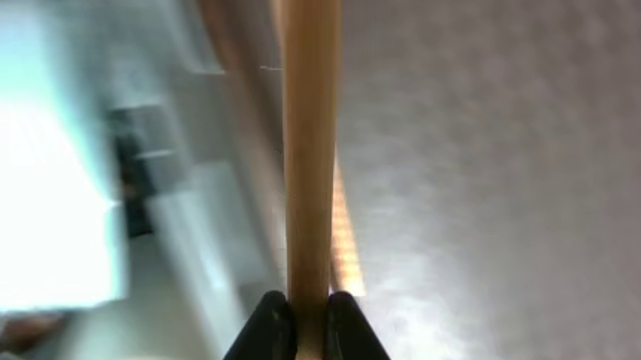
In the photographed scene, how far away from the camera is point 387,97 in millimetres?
251

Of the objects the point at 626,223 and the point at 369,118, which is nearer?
the point at 369,118

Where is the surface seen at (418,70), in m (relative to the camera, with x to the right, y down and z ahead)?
(0.050, -0.056, 0.248)

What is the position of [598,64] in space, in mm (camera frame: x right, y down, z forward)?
(144, -60, 252)

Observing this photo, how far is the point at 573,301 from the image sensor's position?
289 millimetres

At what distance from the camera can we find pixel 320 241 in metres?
0.083

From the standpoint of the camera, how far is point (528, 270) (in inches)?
11.10

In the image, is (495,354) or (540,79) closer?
(540,79)

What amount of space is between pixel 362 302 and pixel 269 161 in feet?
0.323

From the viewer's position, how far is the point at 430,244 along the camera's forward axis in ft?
0.902

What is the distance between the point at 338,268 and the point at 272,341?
202mm

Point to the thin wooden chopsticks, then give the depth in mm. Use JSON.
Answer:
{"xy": [311, 103], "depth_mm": 69}

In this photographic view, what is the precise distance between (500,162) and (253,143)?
0.435ft

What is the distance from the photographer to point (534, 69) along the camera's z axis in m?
0.251

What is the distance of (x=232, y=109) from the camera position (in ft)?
0.794

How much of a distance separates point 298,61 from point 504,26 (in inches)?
8.33

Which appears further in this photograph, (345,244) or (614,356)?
(614,356)

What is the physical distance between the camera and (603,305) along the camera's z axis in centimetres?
29.1
